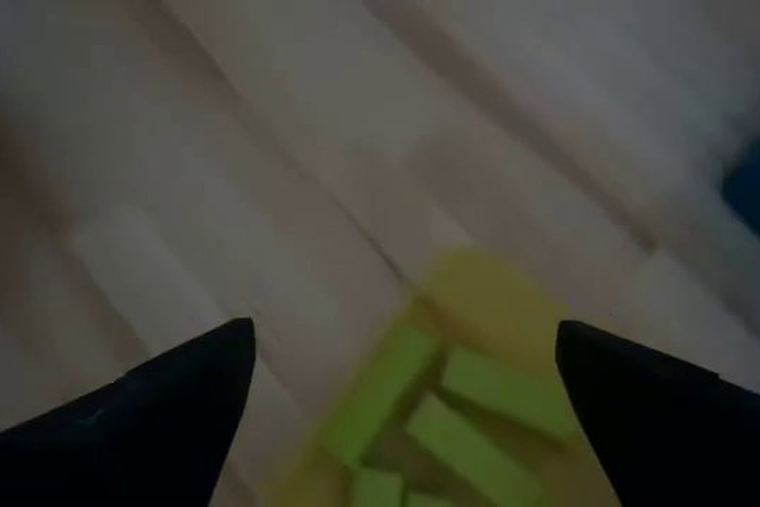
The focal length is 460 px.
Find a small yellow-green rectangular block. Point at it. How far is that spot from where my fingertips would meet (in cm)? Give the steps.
Where the fingertips would meet: pixel (409, 334), depth ≈ 10.9 cm
Small yellow-green rectangular block: pixel (376, 485), depth ≈ 23.1 cm
Forward = object depth - fingertip depth = 23.1 - 10.9 = 12.2 cm
Right of the fingertips ≈ -0.5 cm
Down from the fingertips ≈ 9.8 cm
Straight-line distance = √(forward² + right² + down²) = √(12.2² + (-0.5)² + 9.8²) = 15.7 cm
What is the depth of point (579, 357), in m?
0.10
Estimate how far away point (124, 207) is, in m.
0.27
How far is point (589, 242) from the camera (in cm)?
28.6
